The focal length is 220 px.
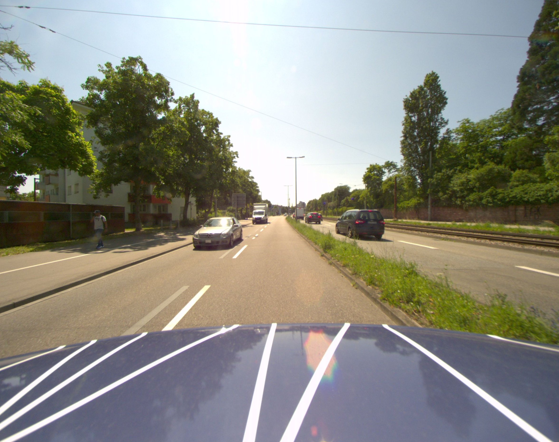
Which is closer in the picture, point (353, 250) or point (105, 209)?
point (353, 250)

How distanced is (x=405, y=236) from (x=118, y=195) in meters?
32.4

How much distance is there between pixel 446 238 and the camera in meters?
14.2

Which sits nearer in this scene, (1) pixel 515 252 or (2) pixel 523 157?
(1) pixel 515 252

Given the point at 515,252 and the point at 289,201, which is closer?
the point at 515,252

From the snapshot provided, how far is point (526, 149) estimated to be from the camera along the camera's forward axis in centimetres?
2368

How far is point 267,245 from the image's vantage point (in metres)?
11.1

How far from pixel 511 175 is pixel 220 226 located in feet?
97.6

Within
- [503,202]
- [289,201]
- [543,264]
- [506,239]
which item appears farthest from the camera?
[289,201]

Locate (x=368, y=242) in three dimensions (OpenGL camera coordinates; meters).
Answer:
(5.26, -1.24, -12.94)

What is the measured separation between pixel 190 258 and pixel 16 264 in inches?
211

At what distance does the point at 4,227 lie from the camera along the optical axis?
388 inches

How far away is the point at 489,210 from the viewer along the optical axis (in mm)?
23719

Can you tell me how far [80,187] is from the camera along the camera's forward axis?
24873 millimetres

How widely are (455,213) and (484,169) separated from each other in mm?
6151

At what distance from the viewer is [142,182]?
1711cm

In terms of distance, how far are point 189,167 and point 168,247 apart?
14536 millimetres

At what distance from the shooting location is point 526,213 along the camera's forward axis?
20.2m

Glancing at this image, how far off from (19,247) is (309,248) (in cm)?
1435

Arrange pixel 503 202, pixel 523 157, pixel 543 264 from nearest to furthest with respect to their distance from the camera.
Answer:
pixel 543 264 < pixel 503 202 < pixel 523 157

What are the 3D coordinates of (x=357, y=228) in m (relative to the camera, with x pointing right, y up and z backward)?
(4.16, -0.40, -11.79)

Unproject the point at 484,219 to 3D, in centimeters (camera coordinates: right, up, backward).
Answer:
(2269, 23, -2454)

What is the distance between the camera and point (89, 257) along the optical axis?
8033 millimetres
